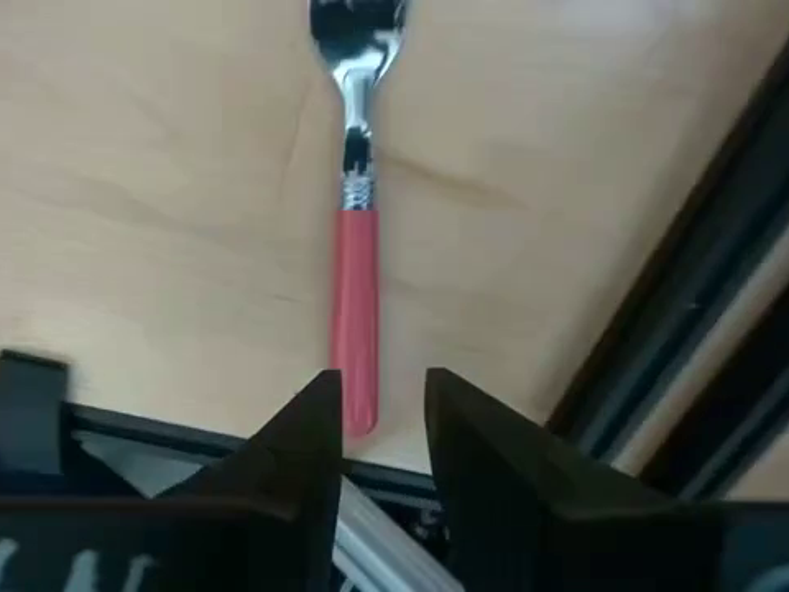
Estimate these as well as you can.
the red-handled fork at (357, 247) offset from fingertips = Left: 0 cm, then up: 1 cm, then forward: 8 cm
